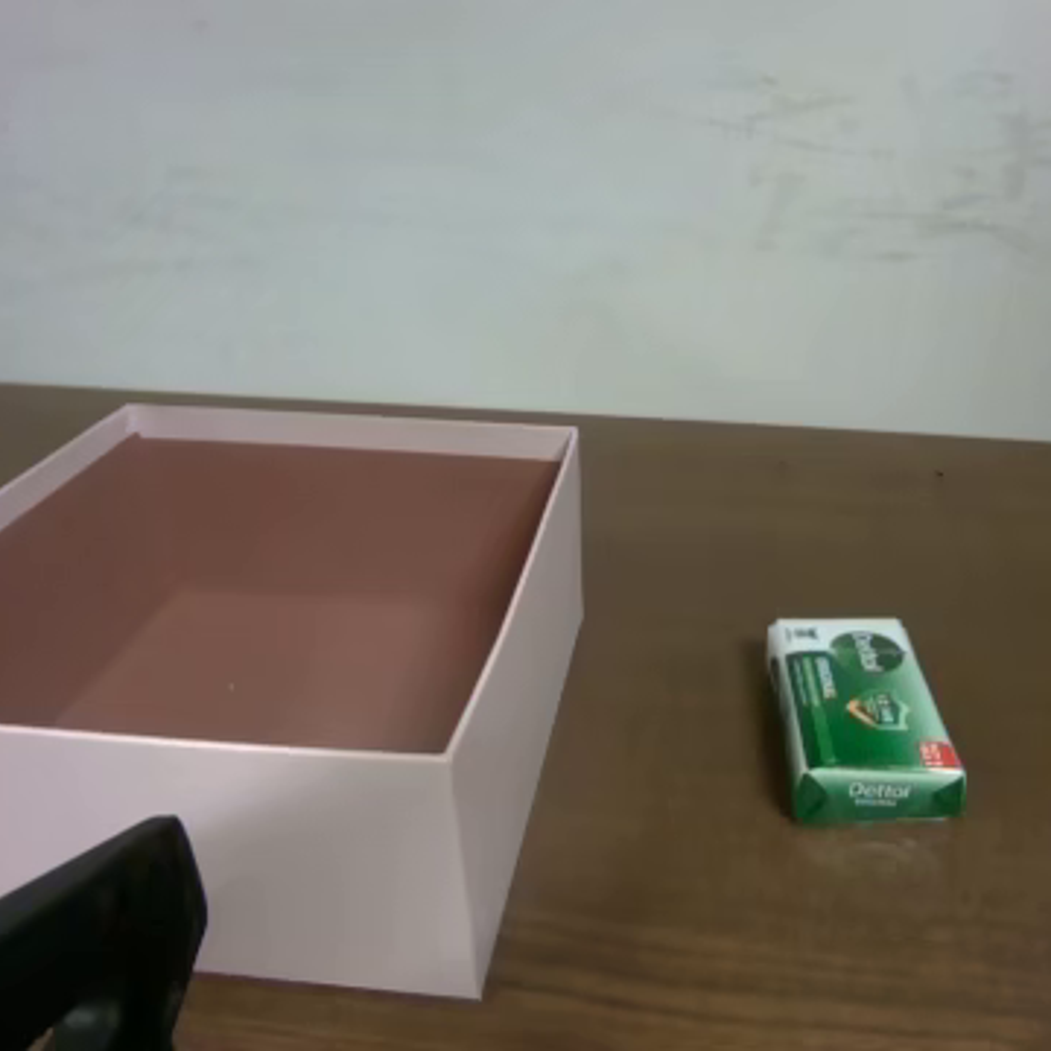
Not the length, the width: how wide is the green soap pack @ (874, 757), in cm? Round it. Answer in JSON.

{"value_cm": 6}

